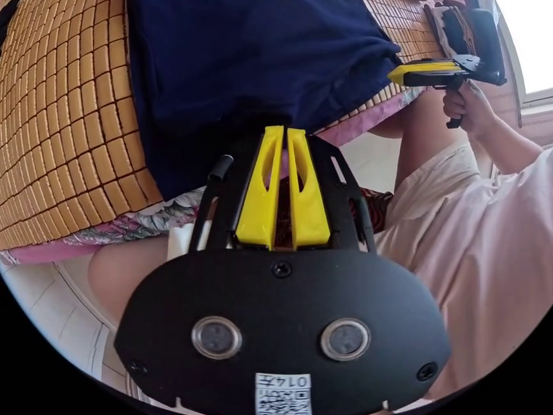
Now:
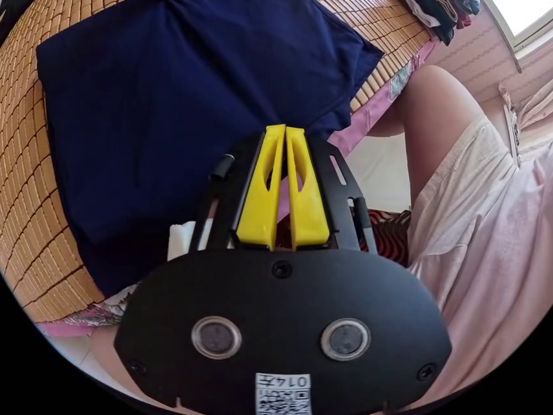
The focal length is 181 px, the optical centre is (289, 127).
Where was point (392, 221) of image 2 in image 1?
[377, 197]
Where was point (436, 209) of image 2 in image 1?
[415, 192]
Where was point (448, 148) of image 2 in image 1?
[434, 153]
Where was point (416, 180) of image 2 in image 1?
[404, 170]
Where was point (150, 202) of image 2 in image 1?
[232, 120]
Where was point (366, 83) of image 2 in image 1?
[387, 87]
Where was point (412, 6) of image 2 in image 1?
[441, 37]
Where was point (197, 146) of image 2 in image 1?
[277, 91]
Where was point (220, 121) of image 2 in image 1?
[295, 79]
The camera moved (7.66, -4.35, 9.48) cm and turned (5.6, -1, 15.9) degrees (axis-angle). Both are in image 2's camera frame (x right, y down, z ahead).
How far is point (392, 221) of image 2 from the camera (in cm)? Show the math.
In image 1: (377, 197)
Lens distortion: too large to triangulate
Depth by eye: about 30.9 cm
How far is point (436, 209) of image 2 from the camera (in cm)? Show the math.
In image 1: (415, 192)
Lens distortion: too large to triangulate
Depth by eye: about 22.8 cm
